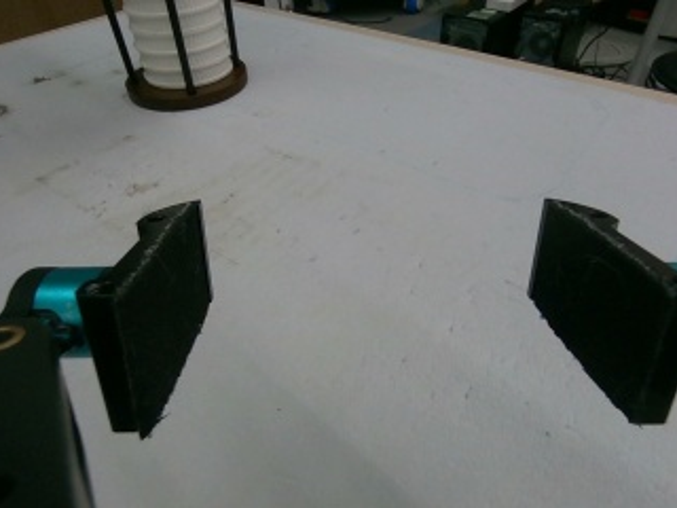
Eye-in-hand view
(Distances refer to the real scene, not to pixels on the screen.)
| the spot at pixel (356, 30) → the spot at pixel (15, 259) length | 0.421 meters |
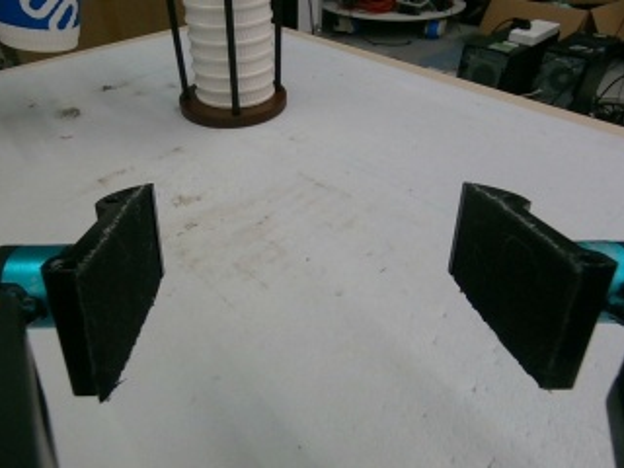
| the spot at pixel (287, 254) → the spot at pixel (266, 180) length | 0.084 meters |
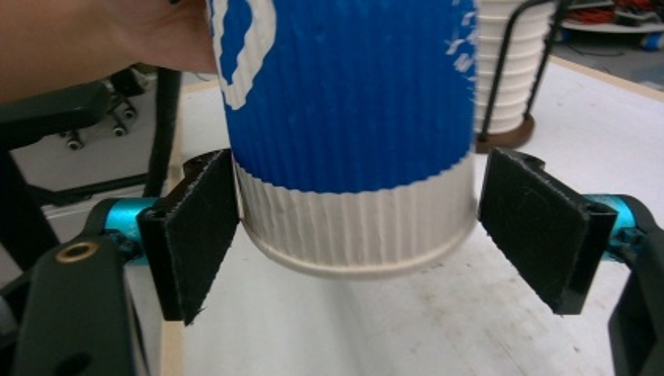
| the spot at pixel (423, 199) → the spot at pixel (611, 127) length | 0.363 meters |
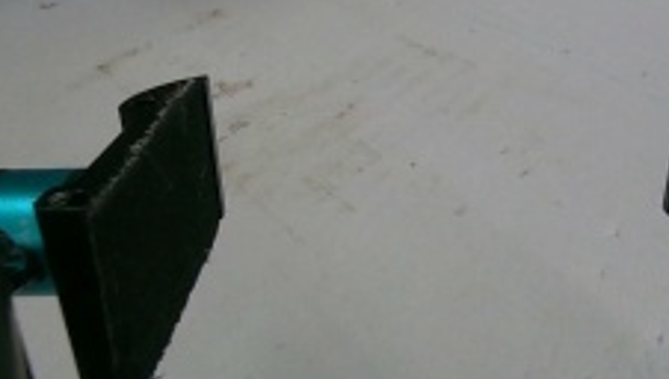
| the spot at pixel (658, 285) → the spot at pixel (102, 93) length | 0.263 meters |
